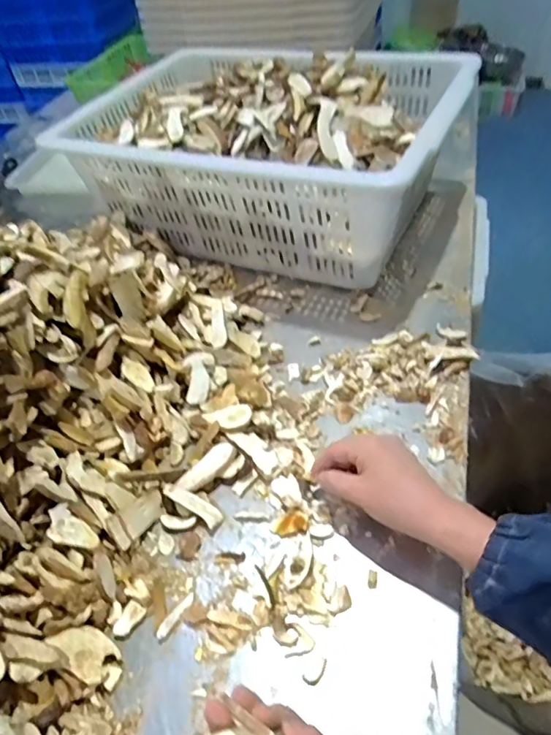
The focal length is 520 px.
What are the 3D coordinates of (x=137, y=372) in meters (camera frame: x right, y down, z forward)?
(-0.152, 0.005, 0.573)

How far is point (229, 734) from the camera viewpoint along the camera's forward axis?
0.312 meters

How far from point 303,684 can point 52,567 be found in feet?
0.729

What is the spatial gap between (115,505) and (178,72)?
0.873m

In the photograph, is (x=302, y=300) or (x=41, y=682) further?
(x=302, y=300)

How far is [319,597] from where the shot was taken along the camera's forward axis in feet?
1.427

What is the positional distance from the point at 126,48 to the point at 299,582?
5.047ft

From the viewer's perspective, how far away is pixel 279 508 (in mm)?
496

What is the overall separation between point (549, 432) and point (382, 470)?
0.511 m

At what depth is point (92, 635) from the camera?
0.421 m

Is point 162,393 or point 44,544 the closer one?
point 44,544

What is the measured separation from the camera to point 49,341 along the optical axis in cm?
50.2

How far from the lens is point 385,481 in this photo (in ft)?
1.394

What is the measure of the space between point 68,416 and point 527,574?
428 millimetres

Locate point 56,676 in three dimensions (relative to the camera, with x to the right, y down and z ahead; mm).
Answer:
(-168, 237, 400)

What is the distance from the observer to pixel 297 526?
1.575ft

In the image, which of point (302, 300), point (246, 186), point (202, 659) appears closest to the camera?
point (202, 659)

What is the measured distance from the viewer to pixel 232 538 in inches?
19.09

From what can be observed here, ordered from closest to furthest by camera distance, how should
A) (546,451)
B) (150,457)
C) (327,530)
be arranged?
(327,530) < (150,457) < (546,451)

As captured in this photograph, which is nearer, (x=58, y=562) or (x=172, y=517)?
(x=58, y=562)

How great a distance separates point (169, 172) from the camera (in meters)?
0.697

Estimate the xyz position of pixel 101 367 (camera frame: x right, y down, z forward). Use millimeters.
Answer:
(-182, 0, 543)

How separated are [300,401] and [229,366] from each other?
0.325 feet
